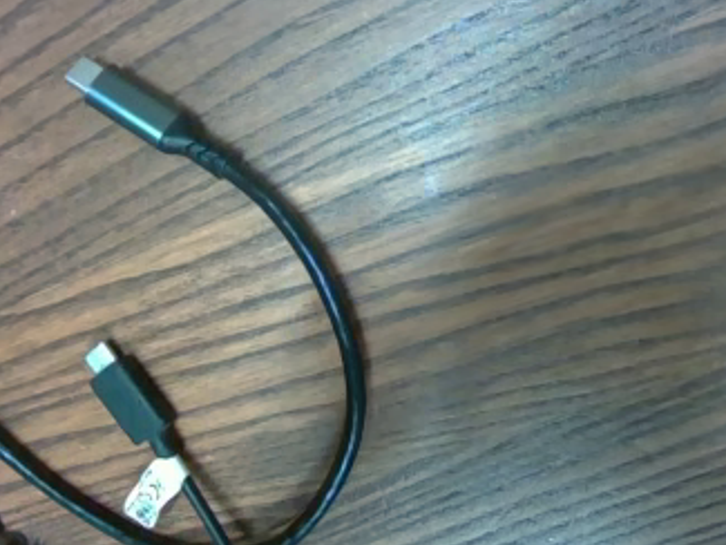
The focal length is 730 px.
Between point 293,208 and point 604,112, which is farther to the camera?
point 293,208

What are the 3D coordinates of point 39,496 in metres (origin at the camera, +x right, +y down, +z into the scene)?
(-0.090, 0.063, 0.206)

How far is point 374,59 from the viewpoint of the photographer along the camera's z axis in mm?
164

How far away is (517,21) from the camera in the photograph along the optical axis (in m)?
0.155

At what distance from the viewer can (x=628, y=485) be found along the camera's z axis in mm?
165

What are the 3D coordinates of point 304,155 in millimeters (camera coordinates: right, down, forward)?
(-13, -27, 171)

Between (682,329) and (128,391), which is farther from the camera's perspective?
(128,391)

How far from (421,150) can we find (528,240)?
0.031 metres

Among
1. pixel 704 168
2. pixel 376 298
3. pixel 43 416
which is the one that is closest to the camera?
pixel 704 168

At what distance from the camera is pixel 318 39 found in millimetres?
166

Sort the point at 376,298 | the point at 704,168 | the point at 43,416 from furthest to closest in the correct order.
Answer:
the point at 43,416
the point at 376,298
the point at 704,168

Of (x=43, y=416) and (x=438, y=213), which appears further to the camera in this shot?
(x=43, y=416)

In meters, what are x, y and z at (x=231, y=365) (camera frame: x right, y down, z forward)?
(-0.033, 0.024, 0.185)

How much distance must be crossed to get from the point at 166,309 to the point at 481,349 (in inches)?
3.14

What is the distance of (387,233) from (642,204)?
0.188 feet

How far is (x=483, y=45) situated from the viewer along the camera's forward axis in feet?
0.518

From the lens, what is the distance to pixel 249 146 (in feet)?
0.572

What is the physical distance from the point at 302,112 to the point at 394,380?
67mm

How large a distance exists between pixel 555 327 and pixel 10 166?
141 millimetres

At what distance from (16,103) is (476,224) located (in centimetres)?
11.7

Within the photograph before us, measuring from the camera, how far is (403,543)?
0.181m

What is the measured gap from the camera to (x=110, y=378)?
0.189m

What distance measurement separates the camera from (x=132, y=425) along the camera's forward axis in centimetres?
19.0
